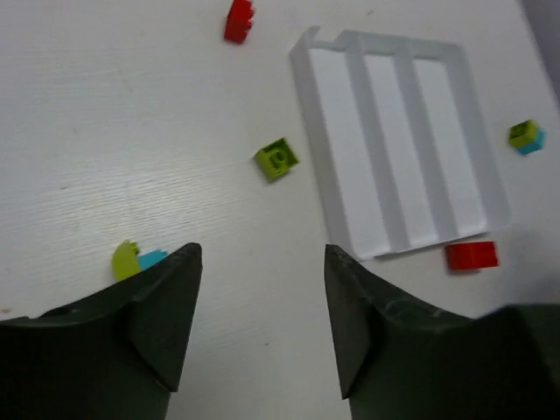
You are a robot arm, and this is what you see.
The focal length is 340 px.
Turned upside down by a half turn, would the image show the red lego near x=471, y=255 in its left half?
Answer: yes
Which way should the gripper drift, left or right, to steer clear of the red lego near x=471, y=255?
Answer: left
